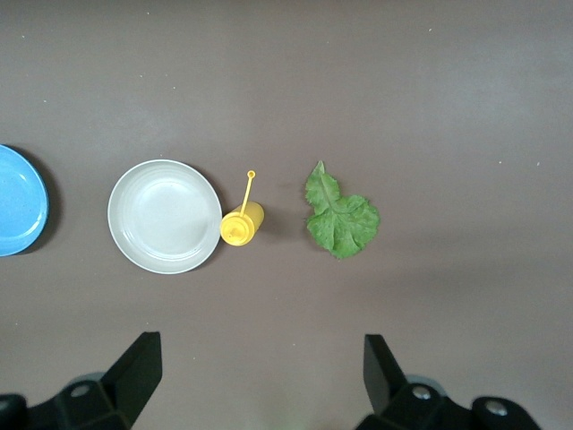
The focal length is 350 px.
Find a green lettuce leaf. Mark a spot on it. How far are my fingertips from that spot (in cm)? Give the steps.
Where the fingertips would meet: pixel (265, 342), depth ≈ 16.4 cm
Green lettuce leaf: pixel (343, 224), depth ≈ 60.3 cm
Ahead = object depth − fingertip depth = 60.3 − 16.4 = 43.9 cm
Right of the fingertips ≈ 10.6 cm
Down from the fingertips ≈ -4.6 cm
Straight-line distance = √(ahead² + right² + down²) = √(43.9² + 10.6² + (-4.6)²) = 45.4 cm
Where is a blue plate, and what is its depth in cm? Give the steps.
Location: (22, 188)
Opposite edges: (24, 158), (24, 249)
Size in the image = 249 − 158 = 91 px
Physical size ≈ 16.1 cm
Depth = focal length × physical size / size in the image = 350 × 16.1 / 91 = 61.9 cm
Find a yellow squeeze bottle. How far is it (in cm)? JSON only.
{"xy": [242, 223], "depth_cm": 45.8}
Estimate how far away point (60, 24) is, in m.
0.57
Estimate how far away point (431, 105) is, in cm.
57.7
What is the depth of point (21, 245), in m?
0.61
